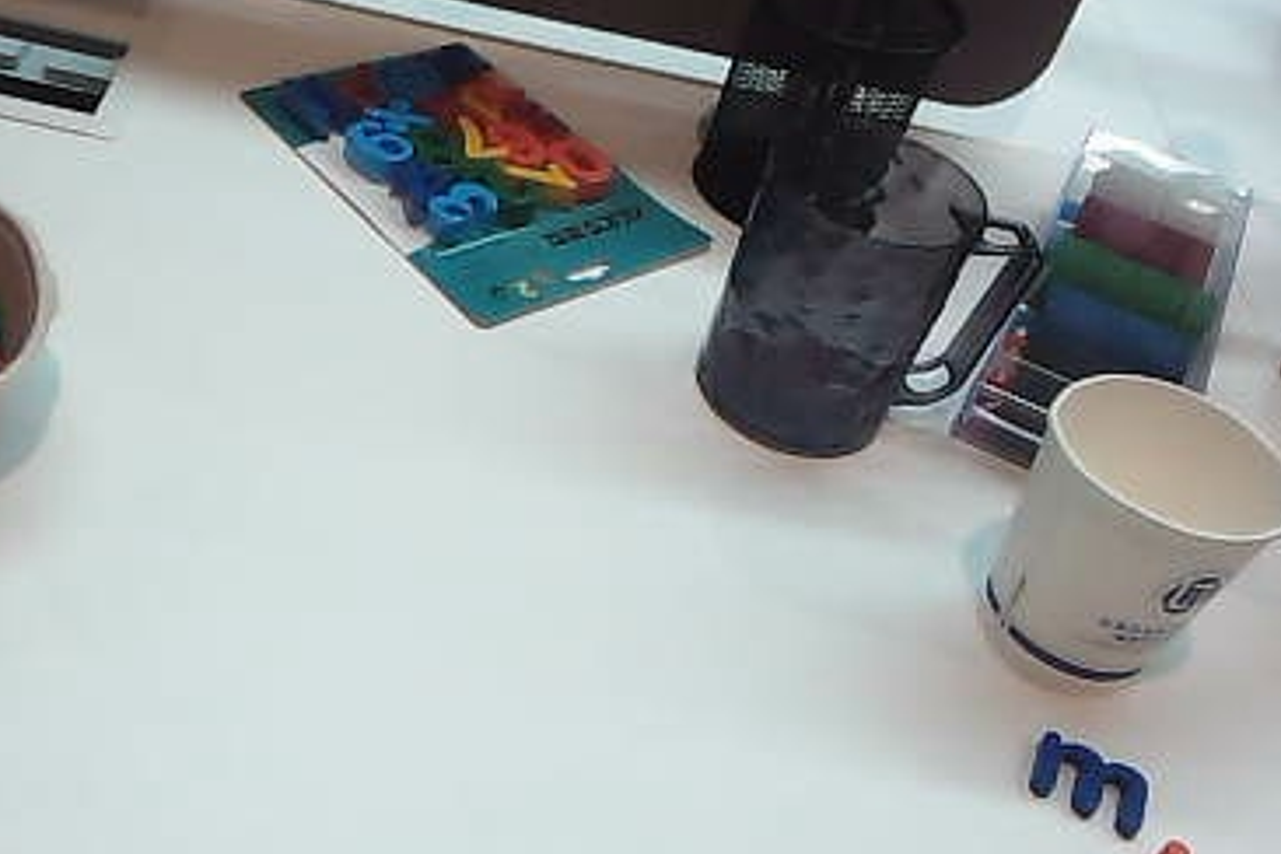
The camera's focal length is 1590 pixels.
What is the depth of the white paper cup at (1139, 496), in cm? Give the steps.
Actual span: about 9.5 cm
Edge pixels: (1002, 624), (1228, 414)
Span in pixels = sqrt((1228 - 1002)^2 + (624 - 414)^2) = 309 px
Depth = focal length * actual span / span in pixels = 1590 * 9.5 / 309 = 48.9 cm
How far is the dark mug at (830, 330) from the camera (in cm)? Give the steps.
Actual span: about 12.1 cm
Edge pixels: (757, 438), (947, 161)
Span in pixels = sqrt((947 - 757)^2 + (438 - 161)^2) = 336 px
Depth = focal length * actual span / span in pixels = 1590 * 12.1 / 336 = 57.3 cm
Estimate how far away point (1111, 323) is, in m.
0.612
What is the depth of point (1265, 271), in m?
0.745
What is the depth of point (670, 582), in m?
0.524
